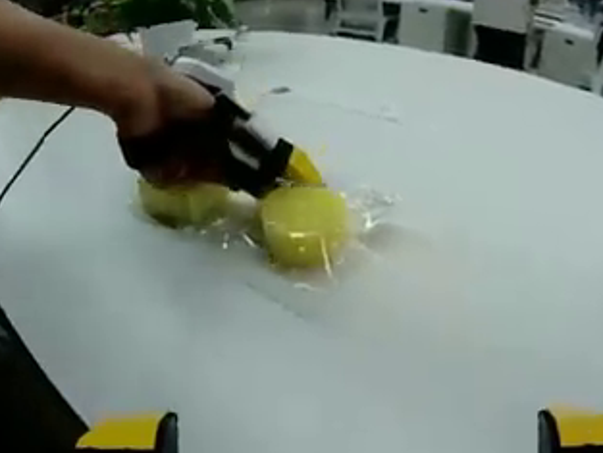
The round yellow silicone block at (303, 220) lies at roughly 34.1 cm from the camera.
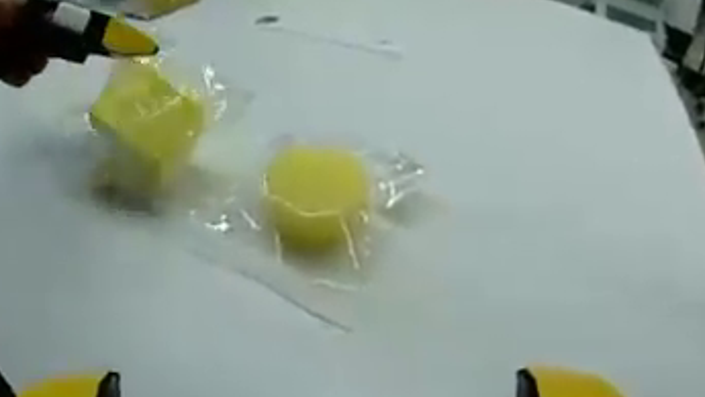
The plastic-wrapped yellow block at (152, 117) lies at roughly 33.4 cm from the camera.
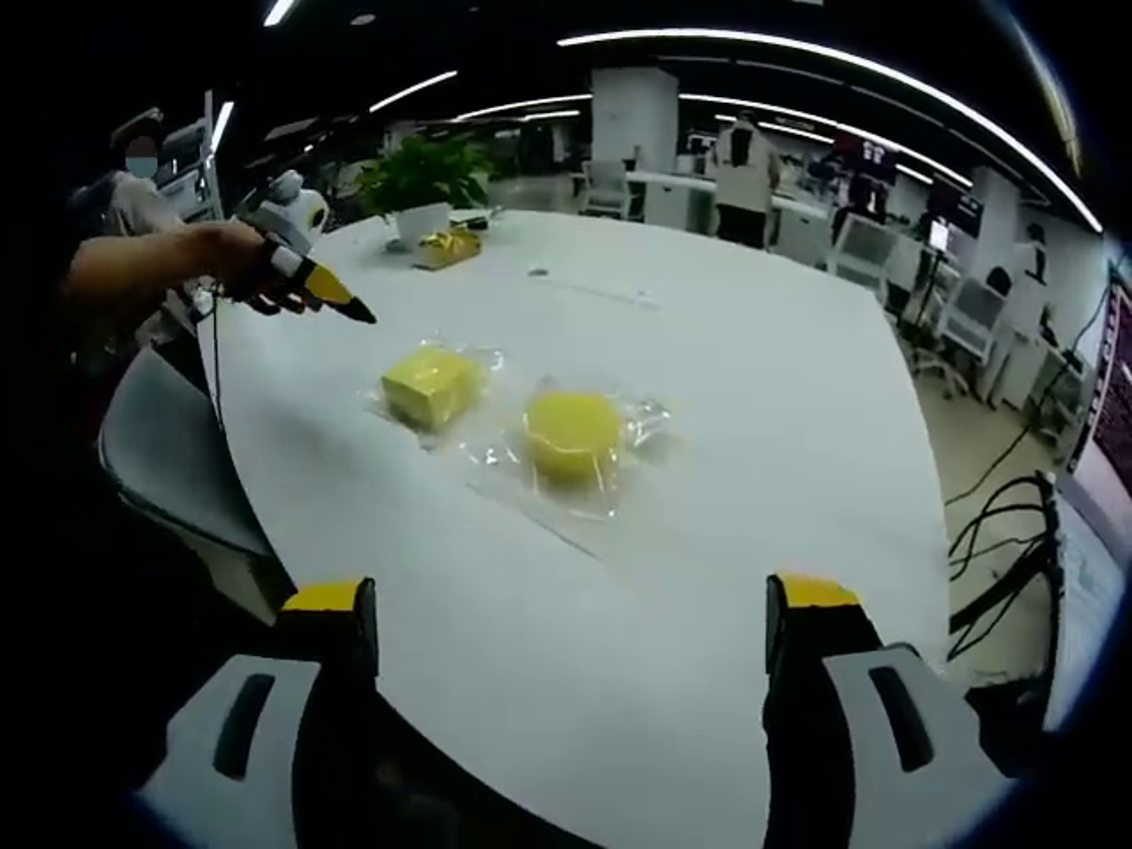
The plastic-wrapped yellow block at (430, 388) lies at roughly 33.3 cm from the camera.
